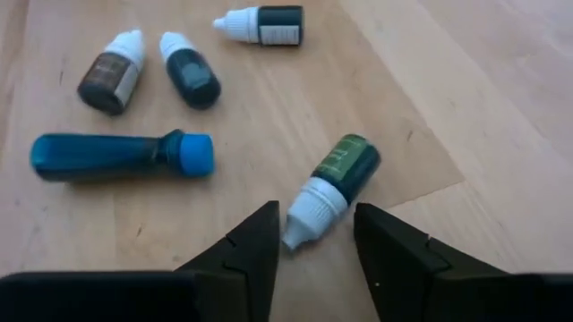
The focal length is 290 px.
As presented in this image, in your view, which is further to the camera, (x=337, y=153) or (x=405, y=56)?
(x=405, y=56)

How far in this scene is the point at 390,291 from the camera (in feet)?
0.249

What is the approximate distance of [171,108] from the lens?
5.50 inches

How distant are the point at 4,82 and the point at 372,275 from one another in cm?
19.7

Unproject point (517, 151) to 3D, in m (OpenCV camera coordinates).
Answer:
(0.103, -0.005, 0.128)

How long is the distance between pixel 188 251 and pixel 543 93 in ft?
0.603

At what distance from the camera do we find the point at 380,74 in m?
0.151

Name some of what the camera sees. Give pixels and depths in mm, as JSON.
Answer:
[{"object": "green dropper bottle", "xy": [336, 179], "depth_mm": 104}]

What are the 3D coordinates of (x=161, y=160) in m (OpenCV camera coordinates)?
(-0.048, -0.001, 0.110)

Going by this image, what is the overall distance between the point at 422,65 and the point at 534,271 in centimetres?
10.6

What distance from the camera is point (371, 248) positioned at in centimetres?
8.7

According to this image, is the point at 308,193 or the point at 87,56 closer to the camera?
the point at 308,193

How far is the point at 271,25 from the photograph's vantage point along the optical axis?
14.8 cm

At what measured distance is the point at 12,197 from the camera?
0.384ft

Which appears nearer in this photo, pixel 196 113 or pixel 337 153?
pixel 337 153

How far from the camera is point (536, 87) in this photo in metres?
0.147

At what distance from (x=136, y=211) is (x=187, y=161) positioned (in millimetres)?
30

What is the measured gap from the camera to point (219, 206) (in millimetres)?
115
